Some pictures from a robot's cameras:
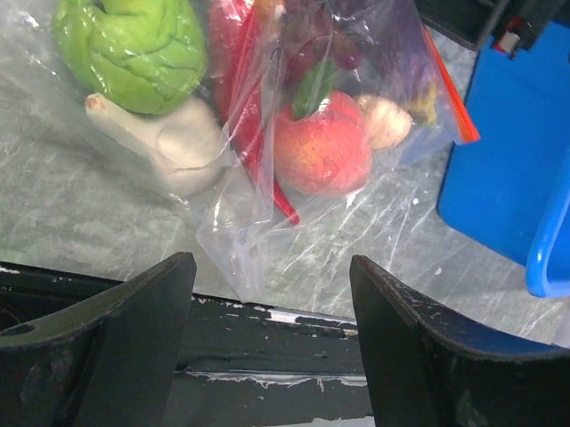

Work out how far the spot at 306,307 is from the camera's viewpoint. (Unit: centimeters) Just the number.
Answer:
35.3
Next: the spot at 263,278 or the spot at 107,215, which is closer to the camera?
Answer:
spot at 107,215
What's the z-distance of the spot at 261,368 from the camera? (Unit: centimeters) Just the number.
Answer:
34.3
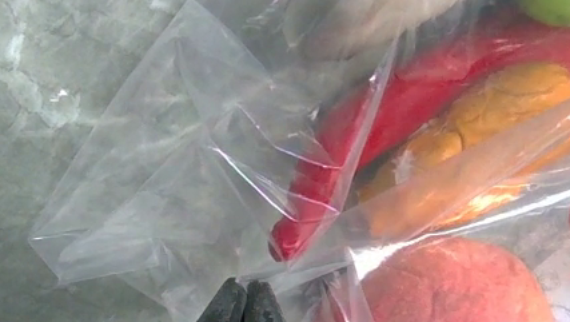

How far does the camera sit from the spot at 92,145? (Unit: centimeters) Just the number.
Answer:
14.4
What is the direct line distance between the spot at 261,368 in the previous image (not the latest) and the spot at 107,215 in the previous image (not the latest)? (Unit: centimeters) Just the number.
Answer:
19.3
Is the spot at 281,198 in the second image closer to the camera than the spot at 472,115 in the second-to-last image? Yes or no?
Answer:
yes
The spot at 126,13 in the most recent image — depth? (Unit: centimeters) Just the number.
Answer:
13.6
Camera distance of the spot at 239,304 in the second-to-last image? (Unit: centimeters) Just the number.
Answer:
31.4
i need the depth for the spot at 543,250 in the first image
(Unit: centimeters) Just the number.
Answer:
28.8
